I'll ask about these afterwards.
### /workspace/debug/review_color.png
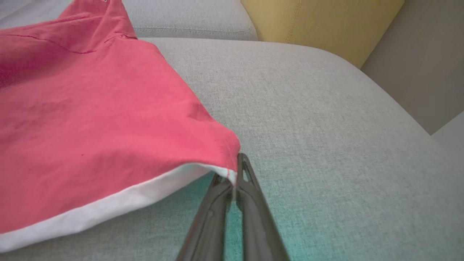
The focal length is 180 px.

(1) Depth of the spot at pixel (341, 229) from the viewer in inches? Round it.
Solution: 5
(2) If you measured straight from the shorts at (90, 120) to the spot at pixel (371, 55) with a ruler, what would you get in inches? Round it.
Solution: 28
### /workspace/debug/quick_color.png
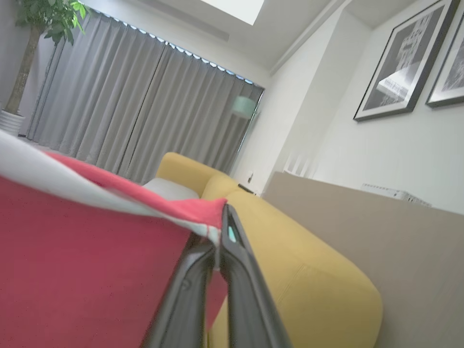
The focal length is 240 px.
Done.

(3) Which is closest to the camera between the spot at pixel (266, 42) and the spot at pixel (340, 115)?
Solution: spot at pixel (340, 115)
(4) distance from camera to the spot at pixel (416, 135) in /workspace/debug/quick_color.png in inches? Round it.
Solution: 43
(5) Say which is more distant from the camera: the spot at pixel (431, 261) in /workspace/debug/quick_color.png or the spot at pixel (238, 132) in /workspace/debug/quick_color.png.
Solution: spot at pixel (238, 132) in /workspace/debug/quick_color.png
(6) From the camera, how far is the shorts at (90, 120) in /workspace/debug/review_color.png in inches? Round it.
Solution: 5
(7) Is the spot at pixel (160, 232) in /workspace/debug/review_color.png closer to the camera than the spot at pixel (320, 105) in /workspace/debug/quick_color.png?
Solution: yes
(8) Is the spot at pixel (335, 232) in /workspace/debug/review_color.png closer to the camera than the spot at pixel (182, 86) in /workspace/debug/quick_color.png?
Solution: yes
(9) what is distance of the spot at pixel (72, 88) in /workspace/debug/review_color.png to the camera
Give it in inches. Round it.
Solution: 6
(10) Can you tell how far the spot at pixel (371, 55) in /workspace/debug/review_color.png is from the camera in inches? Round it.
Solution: 21
